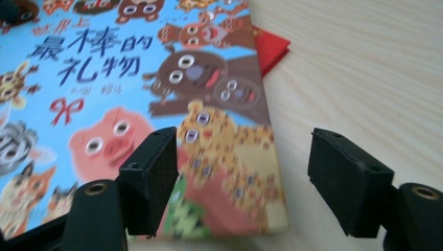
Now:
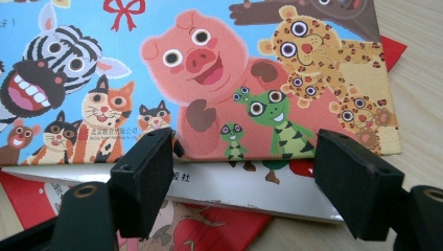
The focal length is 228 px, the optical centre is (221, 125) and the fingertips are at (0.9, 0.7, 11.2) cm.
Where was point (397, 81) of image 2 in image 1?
[283, 68]
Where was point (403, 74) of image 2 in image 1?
[290, 64]
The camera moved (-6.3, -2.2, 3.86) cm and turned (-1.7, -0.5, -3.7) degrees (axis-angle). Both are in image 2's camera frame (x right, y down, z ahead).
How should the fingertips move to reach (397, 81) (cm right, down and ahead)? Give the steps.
Match in image 1: (283, 68)
Lens distortion: small
Corrected for the turn = (283, 68) rotated by (1.7, 0.5, 3.7) degrees = (289, 65)
Disparity in x = 289 - 397 = -108 px
Pixels from centre = 289 - 221 = 68 px
Depth = (focal length * move right - pixels from centre * move ahead) / disparity = (228 * (-6.3) - 68 * 3.86) / (-108) = (-1436.4 - 262.48) / (-108) = -1698.88 / (-108) = 15.7 cm
Right of the camera ~ 12.3 cm
Down from the camera ~ -3.1 cm
From the fingertips = (right, down, depth) - fingertips = (12.3, -3.1, 15.7) - (0.9, 0.7, 11.2) = (11.4, -3.8, 4.5) cm
If I closed now, would that point be between the fingertips? no
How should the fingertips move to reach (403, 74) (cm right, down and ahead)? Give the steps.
Match in image 1: (290, 64)
Lens distortion: small
Corrected for the turn = (290, 64) rotated by (1.7, 0.5, 3.7) degrees = (297, 61)
Disparity in x = 297 - 403 = -106 px
Pixels from centre = 297 - 221 = 76 px
Depth = (focal length * move right - pixels from centre * move ahead) / disparity = (228 * (-6.3) - 76 * 3.86) / (-106) = (-1436.4 - 293.36) / (-106) = -1729.76 / (-106) = 16.3 cm
Right of the camera ~ 13.2 cm
Down from the camera ~ -3.7 cm
From the fingertips = (right, down, depth) - fingertips = (13.2, -3.7, 16.3) - (0.9, 0.7, 11.2) = (12.3, -4.4, 5.1) cm
If I closed now, would that point be between the fingertips? no
